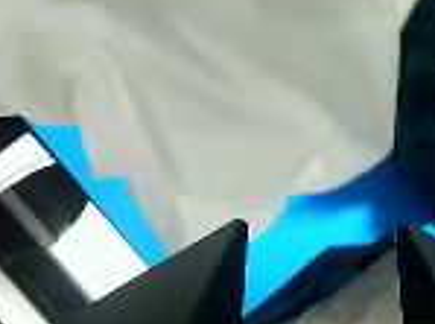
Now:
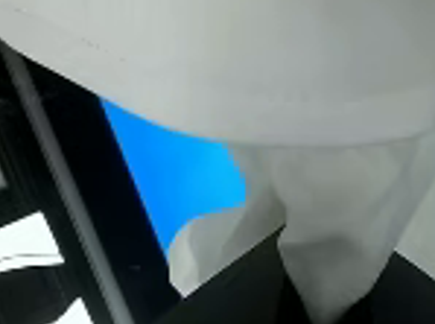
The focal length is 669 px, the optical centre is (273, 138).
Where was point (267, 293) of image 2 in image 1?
on the gripper
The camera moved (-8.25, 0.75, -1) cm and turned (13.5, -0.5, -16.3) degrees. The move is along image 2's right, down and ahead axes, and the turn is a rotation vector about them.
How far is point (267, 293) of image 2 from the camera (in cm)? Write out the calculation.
In image 1: it moves with the camera, so can't triangulate
Depth ≈ 13.0 cm
